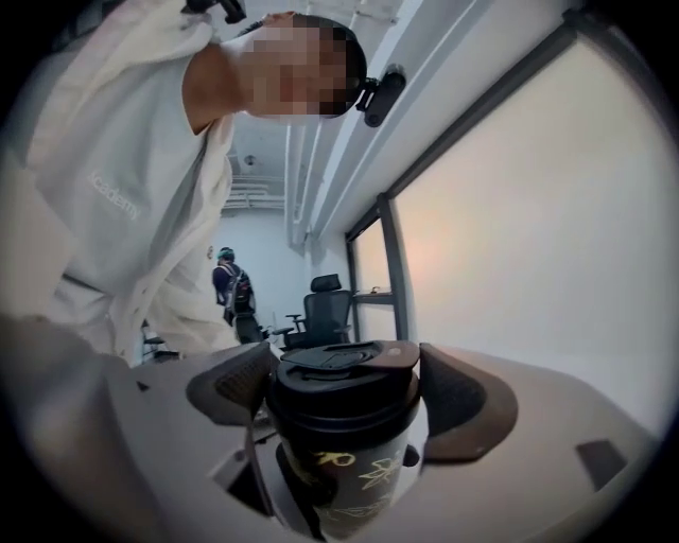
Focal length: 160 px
From where the camera is, is the office chair at [325, 309] the more distant one compared to pixel [377, 167]?
Answer:
yes
How far does pixel [278, 152] lie from the point of view of this shot, in m? Digits only.
Answer:
2.09
What's the straight distance from the office chair at [325, 309] over to pixel [299, 222], in m? Digits only.
Answer:
1.42
whether pixel [394, 189] is farther from the viewer than pixel [465, 157]
Answer:
yes
